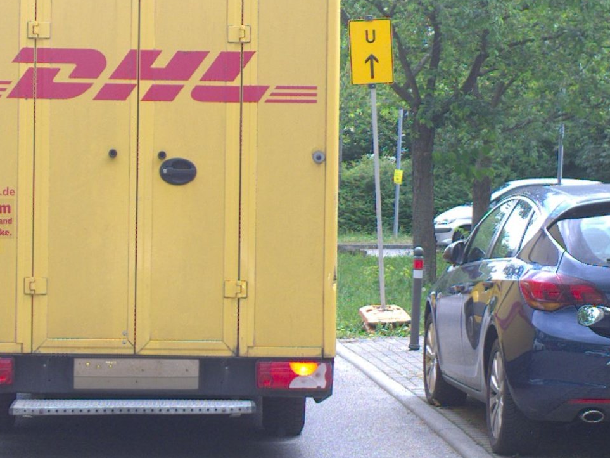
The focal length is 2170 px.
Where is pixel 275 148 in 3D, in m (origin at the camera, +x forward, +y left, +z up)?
(10.92, 0.15, 0.40)

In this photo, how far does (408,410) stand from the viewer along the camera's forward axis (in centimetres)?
1452

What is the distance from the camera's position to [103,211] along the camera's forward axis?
35.7 feet

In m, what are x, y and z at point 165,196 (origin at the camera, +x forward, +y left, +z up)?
(10.90, 0.70, 0.16)

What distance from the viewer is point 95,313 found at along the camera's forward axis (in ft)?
35.9

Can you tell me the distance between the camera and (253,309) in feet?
35.9

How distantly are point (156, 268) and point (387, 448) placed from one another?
2257 mm

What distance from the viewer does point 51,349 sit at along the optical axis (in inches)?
430

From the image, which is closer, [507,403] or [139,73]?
[139,73]

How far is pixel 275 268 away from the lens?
11.0 metres

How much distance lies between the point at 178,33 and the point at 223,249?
3.63ft

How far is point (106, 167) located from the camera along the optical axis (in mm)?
11027

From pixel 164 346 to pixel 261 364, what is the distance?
1.63ft

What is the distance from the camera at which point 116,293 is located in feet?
35.7

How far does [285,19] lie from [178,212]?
43.4 inches

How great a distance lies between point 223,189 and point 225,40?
2.45ft

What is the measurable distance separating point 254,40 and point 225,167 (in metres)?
0.65

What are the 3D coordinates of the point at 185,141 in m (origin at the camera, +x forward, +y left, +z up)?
(10.92, 0.60, 0.44)

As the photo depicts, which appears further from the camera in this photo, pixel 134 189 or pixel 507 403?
pixel 507 403

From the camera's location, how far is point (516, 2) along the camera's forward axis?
2308 cm
